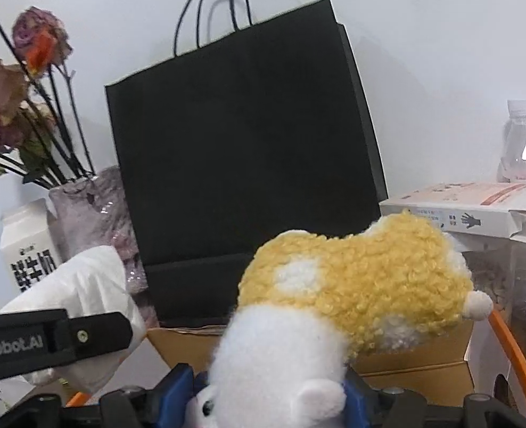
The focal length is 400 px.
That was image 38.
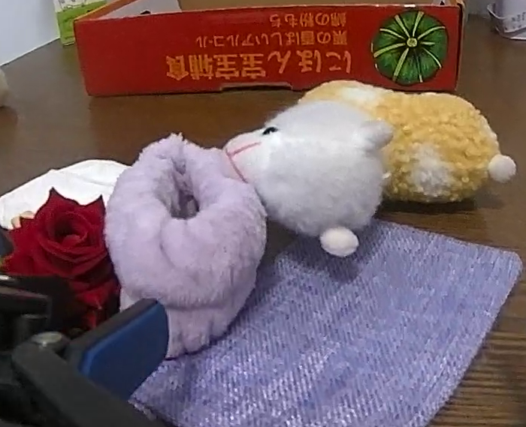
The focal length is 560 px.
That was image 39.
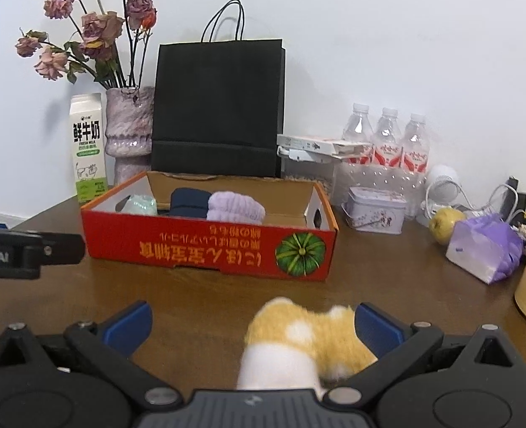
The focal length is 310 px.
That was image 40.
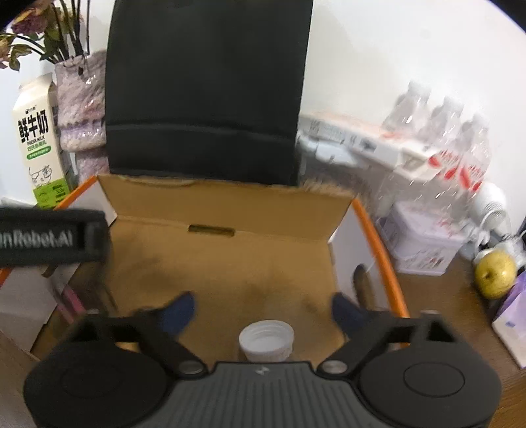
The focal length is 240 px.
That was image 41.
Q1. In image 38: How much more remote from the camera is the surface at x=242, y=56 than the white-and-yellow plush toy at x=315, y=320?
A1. Something like 0.191 metres.

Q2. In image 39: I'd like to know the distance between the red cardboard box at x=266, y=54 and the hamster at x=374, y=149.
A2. Close to 0.252 metres.

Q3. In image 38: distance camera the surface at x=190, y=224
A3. I'd estimate 0.378 metres.

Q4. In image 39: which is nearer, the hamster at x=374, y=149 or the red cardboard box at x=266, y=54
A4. I'd say the hamster.

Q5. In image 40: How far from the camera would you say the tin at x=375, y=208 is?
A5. Approximately 0.530 metres.

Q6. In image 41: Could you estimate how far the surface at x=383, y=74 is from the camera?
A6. Around 0.256 metres.

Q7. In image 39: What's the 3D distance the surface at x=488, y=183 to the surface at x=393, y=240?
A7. About 0.085 metres, straight-line.

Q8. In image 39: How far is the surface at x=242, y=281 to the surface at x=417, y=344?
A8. Somewhere around 0.065 metres.

